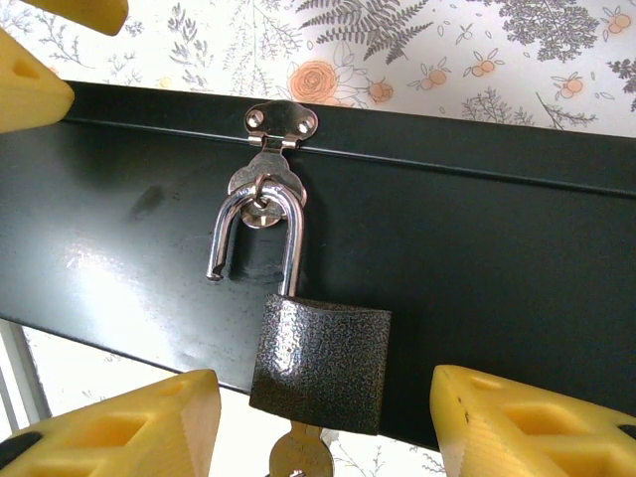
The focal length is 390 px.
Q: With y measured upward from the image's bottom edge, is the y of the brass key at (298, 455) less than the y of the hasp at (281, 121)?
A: yes
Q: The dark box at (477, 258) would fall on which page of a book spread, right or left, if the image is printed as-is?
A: right
